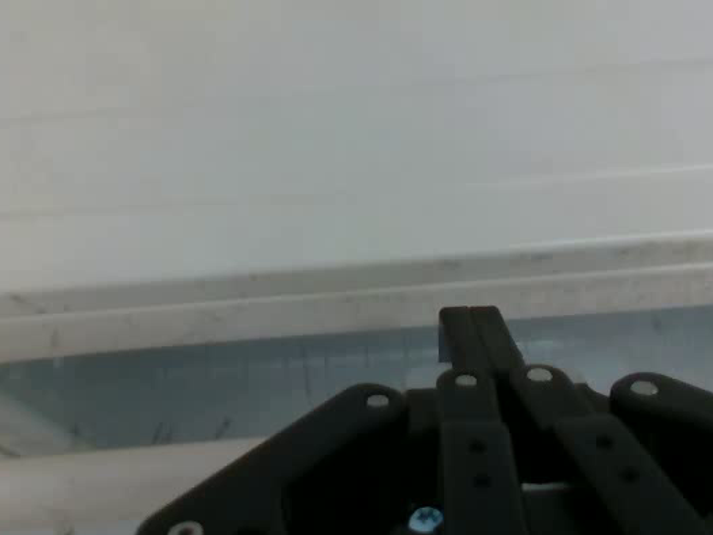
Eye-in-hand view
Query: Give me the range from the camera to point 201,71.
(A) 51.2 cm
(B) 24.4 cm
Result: (B) 24.4 cm
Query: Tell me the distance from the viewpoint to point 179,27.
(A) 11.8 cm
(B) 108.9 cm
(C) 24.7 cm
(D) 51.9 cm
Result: (C) 24.7 cm
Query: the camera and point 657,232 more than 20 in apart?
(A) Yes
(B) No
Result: (B) No
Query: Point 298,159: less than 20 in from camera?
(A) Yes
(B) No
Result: (A) Yes
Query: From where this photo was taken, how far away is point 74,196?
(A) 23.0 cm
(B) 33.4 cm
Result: (A) 23.0 cm
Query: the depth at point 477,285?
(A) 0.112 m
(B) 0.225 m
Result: (B) 0.225 m
